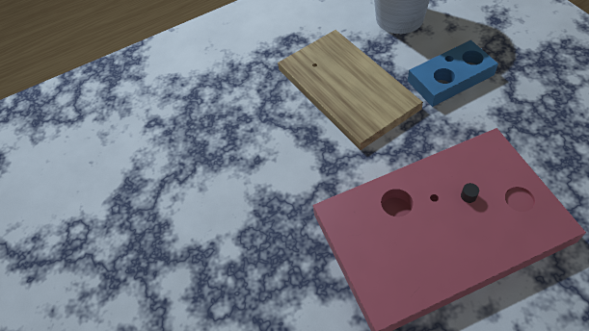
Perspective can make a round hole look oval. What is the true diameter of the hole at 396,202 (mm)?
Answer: 28
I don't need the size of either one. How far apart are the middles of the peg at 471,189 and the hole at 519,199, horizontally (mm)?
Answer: 42
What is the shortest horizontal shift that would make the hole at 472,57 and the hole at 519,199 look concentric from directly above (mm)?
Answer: 173
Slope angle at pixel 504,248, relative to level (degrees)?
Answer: 0
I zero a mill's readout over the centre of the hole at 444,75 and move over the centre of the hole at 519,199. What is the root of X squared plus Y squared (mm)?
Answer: 154
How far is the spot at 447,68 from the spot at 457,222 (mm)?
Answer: 180
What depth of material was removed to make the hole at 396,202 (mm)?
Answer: 16
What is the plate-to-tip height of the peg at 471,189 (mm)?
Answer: 11
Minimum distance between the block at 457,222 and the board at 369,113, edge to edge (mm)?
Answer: 46
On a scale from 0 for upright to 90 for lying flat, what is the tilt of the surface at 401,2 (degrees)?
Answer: 7
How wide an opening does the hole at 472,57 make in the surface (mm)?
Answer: 22
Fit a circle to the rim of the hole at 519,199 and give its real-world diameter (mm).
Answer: 24
